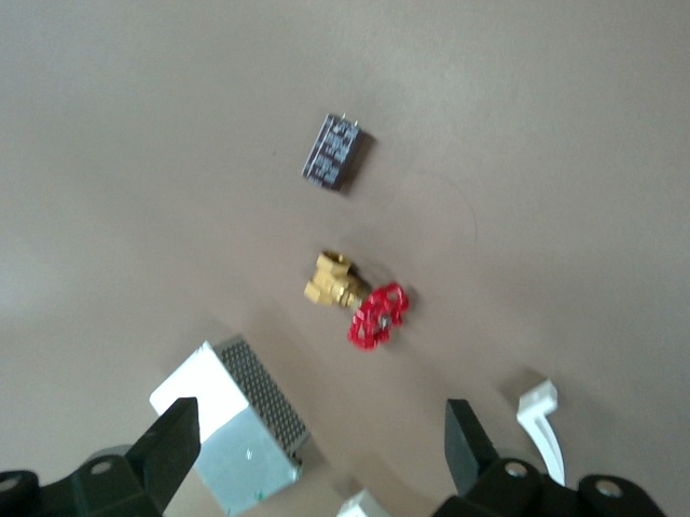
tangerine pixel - no tangerine visible
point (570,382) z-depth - 266 mm
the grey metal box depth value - 334 mm
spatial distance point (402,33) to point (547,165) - 127 mm
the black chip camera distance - 280 mm
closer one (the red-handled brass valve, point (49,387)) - the red-handled brass valve
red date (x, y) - no red date visible
